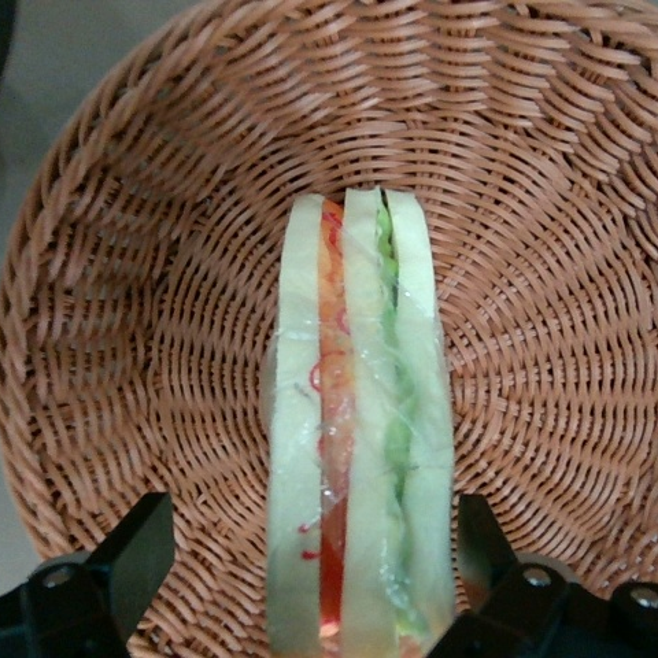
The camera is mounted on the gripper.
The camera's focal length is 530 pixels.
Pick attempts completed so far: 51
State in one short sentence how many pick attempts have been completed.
51 pick attempts have been completed so far.

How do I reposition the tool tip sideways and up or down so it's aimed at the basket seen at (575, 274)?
9.8 centimeters right, 6.8 centimeters up

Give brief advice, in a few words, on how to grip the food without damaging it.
Grip gently; avoid squashing it.

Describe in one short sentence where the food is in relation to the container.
The sandwich is in the wicker basket.

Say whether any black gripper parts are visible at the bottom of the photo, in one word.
Yes

